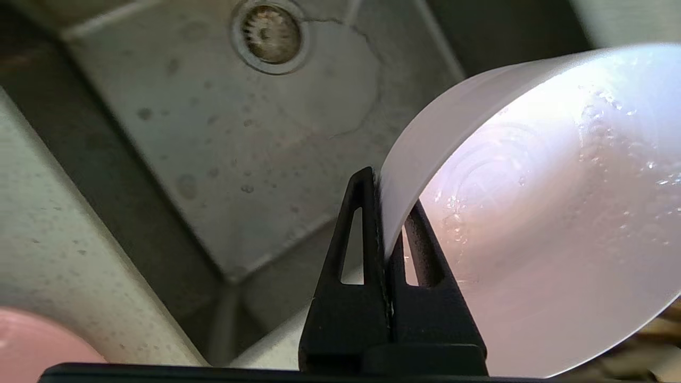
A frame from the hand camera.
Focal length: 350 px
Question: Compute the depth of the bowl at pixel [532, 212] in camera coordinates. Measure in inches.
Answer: Around 7.3 inches.

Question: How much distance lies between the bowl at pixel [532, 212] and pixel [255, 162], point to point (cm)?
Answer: Around 37.4 centimetres.

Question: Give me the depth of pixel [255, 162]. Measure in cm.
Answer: Around 48.0 centimetres.

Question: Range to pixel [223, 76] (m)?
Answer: Around 0.470 metres.

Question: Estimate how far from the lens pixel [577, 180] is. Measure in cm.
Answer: Around 17.1 centimetres.

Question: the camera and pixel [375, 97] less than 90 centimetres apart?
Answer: Yes.

